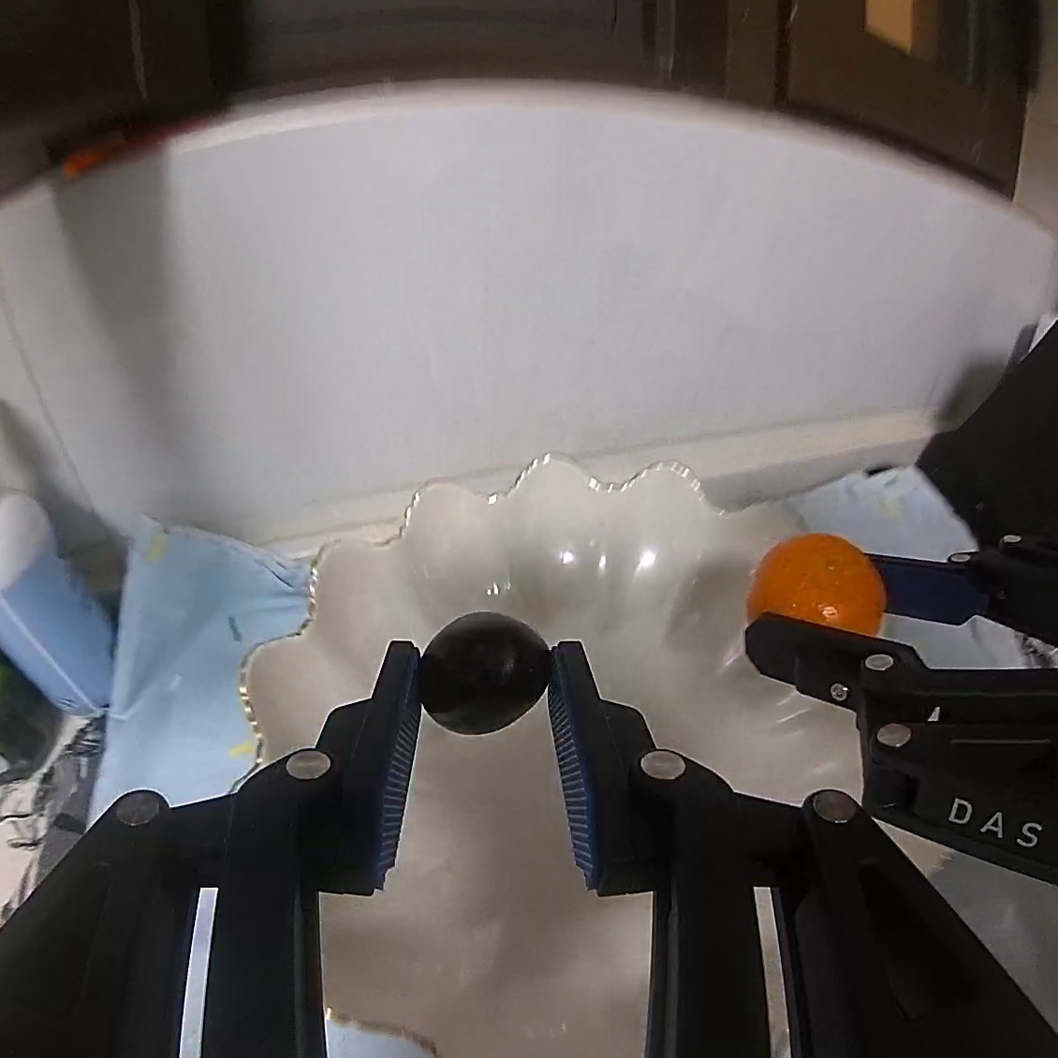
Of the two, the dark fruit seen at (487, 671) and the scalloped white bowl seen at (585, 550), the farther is the scalloped white bowl.
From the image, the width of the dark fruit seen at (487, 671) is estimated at 3 centimetres.
